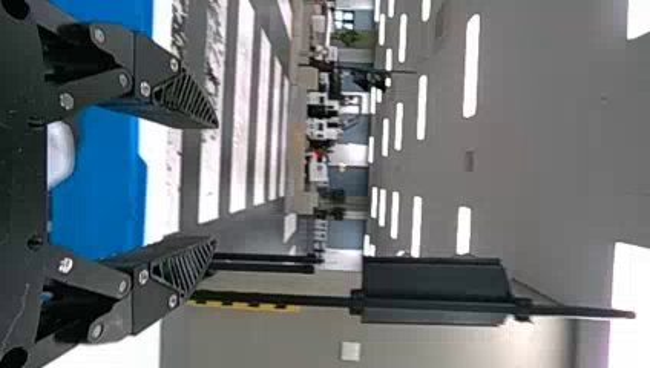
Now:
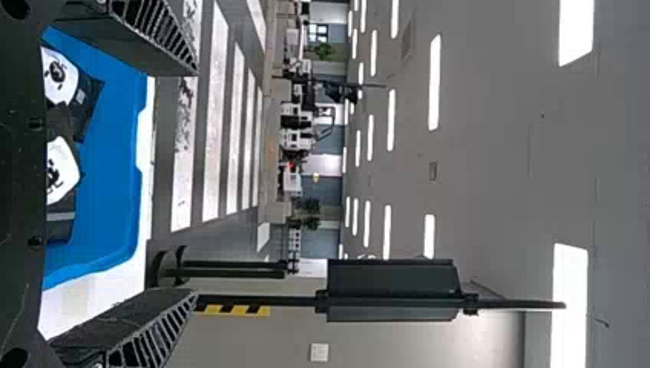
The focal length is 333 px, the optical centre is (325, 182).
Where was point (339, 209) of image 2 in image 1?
[365, 199]
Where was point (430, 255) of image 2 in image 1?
[465, 249]
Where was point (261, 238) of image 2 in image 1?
[288, 229]
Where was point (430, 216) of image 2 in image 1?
[464, 209]
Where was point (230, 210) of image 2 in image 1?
[258, 201]
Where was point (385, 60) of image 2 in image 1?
[415, 45]
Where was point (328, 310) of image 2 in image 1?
[364, 311]
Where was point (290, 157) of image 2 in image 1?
[316, 147]
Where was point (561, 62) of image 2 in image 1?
[630, 35]
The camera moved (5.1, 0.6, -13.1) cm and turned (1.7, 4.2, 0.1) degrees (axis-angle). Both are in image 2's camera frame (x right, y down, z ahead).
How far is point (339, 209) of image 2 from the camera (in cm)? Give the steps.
In image 1: (365, 199)
Lens distortion: small
Without the rotation = (365, 199) rotated by (-1.7, -4.2, -0.1) degrees = (340, 209)
Shift in x = 340 - 339 = 1 px, too small to triangulate
Depth ~ 976.6 cm
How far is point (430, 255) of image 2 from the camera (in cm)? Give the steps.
In image 1: (465, 249)
Lens distortion: small
Without the rotation = (465, 249) rotated by (-1.7, -4.2, -0.1) degrees = (438, 257)
Shift in x = 438 - 430 = 8 px, too small to triangulate
Depth ~ 425.7 cm
